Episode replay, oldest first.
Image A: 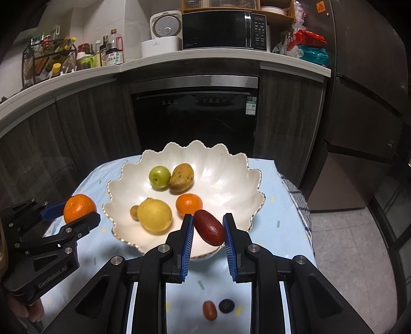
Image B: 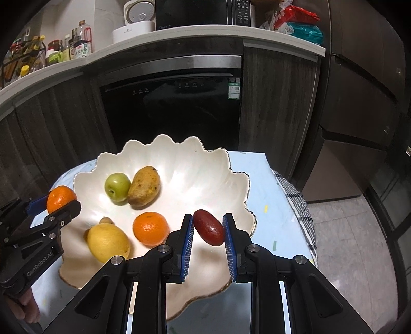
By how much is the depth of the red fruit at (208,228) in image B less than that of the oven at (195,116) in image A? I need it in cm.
58
